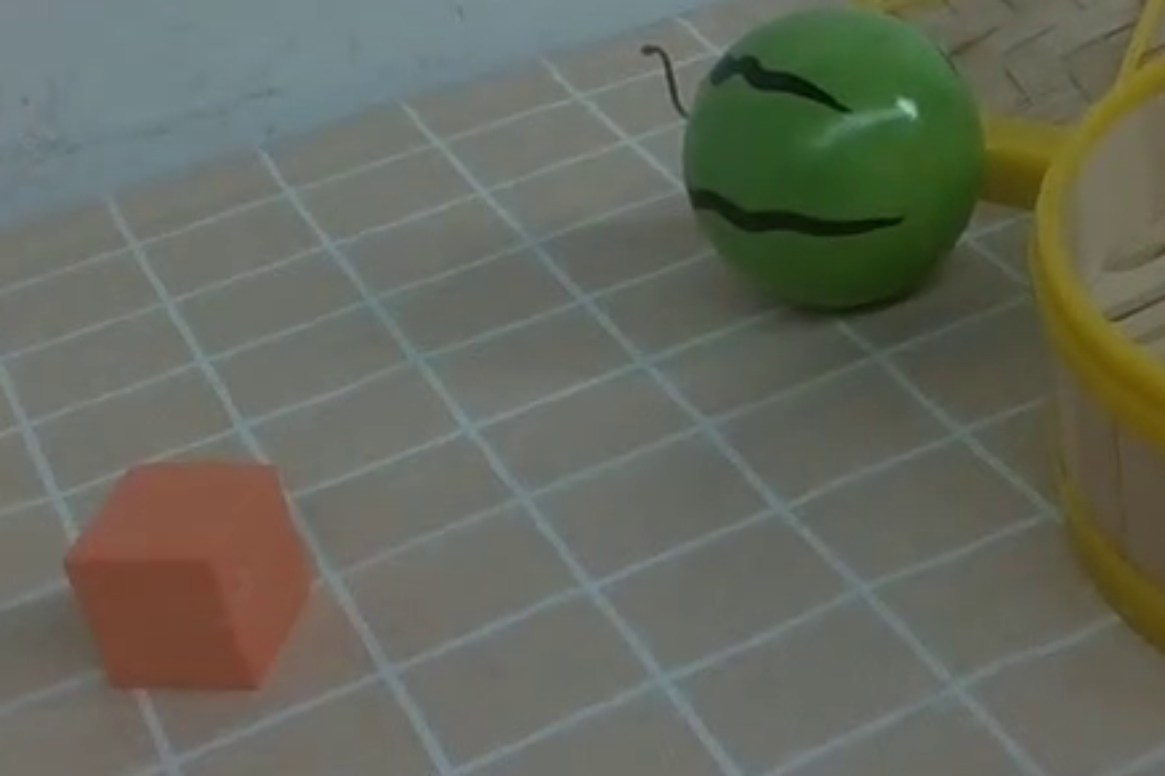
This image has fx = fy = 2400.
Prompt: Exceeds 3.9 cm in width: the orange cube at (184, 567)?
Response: yes

